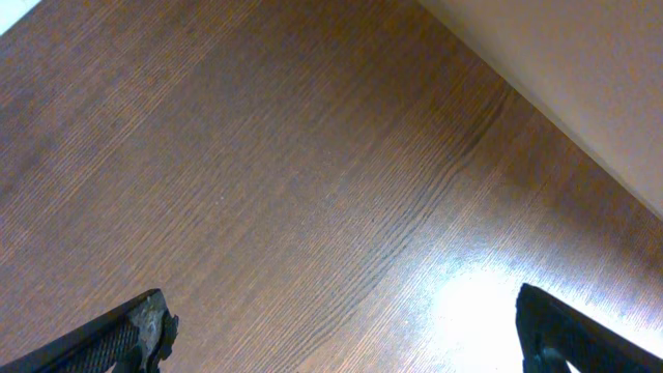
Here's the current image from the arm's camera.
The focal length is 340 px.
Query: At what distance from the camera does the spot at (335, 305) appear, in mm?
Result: Around 324 mm
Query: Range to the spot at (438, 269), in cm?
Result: Around 34.1 cm
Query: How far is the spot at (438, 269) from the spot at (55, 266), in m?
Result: Around 0.359 m
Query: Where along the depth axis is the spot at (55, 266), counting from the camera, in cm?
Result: Around 29.7 cm
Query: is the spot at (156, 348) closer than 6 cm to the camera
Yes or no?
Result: No
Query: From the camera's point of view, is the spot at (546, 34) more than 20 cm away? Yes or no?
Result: Yes
